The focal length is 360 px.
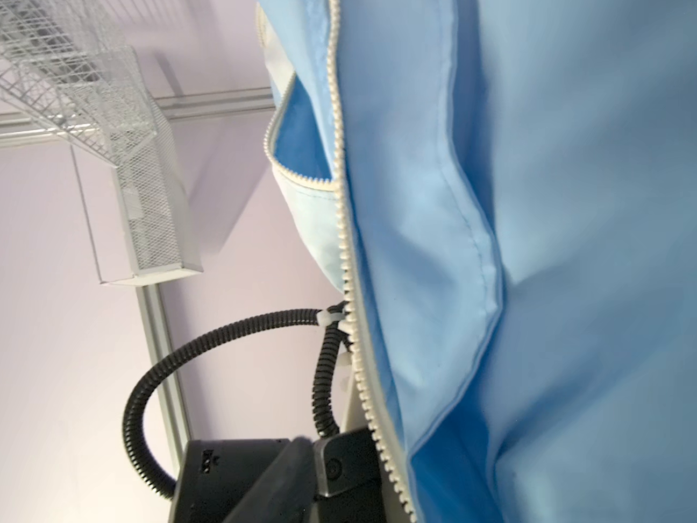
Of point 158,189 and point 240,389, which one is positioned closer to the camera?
point 158,189

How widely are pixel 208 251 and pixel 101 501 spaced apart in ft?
1.346

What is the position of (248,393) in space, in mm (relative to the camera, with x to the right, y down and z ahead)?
(-176, 227, 721)

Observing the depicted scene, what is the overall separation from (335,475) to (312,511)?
0.55 inches

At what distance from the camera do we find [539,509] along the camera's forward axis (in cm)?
6.3

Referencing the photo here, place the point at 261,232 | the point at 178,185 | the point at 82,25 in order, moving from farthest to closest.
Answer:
the point at 261,232
the point at 178,185
the point at 82,25

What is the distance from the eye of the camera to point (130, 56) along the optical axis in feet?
1.798

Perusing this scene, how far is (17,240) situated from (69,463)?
34.3cm

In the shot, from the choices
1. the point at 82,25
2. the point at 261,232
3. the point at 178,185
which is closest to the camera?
the point at 82,25

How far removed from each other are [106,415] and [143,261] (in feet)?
0.940

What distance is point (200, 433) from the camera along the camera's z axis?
0.711 metres

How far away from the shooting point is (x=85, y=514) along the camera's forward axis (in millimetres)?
680

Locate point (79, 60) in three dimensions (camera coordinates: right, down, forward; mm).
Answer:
(-337, -243, 526)

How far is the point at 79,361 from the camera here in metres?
0.683

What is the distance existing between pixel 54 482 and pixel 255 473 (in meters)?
0.666

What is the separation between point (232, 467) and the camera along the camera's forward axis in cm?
20.1

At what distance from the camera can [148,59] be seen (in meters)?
0.597

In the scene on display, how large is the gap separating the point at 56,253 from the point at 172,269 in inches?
10.01

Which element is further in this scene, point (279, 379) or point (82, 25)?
point (279, 379)

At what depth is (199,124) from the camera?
0.717 metres

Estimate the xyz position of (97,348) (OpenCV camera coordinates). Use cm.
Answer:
(-40.3, 13.2, 68.5)

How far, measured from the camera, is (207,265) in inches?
28.21

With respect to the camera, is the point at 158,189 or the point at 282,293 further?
the point at 282,293
